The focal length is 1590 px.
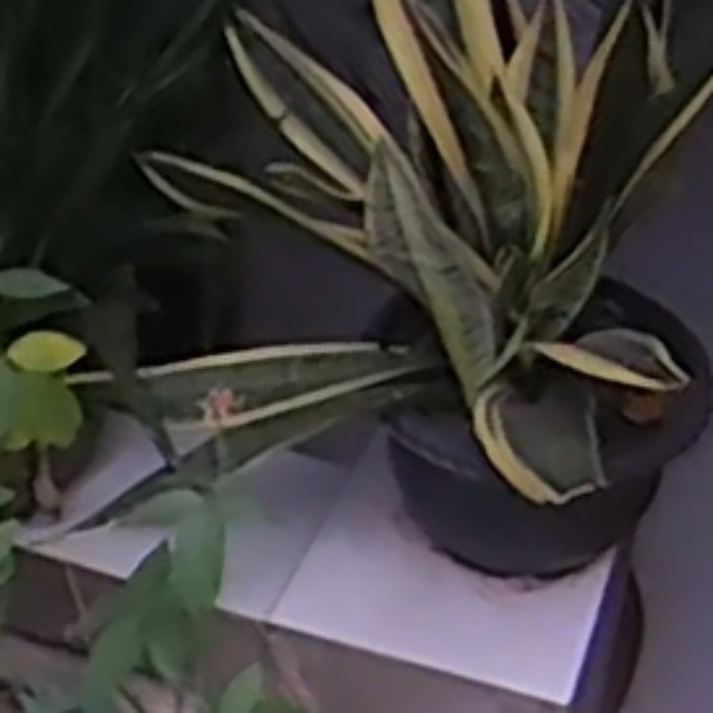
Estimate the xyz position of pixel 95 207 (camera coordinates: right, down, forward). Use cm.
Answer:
(-19.8, -11.3, 121.2)

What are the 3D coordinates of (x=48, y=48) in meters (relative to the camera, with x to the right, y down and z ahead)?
(-0.211, -0.211, 1.088)

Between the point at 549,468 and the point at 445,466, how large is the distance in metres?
0.151

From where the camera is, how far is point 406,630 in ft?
3.961

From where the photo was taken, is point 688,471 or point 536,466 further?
point 688,471

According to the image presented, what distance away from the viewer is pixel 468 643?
1199mm

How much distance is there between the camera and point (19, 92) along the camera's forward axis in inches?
43.06

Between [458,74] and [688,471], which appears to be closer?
[458,74]

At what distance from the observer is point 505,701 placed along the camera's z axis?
1202 mm

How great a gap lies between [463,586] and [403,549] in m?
0.071

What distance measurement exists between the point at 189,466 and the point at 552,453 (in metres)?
0.261

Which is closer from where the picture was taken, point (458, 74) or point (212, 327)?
point (458, 74)

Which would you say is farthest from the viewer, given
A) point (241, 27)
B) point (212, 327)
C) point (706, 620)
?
point (706, 620)

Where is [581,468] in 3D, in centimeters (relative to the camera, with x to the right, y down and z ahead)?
(14.0, 7.0, 98.5)

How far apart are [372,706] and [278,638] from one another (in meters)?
0.090

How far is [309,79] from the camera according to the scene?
113.4 cm

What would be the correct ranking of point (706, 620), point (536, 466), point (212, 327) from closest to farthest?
point (536, 466), point (212, 327), point (706, 620)

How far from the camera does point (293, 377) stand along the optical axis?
118.3 cm

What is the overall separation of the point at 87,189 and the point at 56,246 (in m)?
0.049

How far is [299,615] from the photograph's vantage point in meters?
1.235

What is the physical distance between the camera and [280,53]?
3.715 ft

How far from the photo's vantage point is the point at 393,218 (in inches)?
41.04

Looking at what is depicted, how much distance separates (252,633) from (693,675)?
3.652 ft
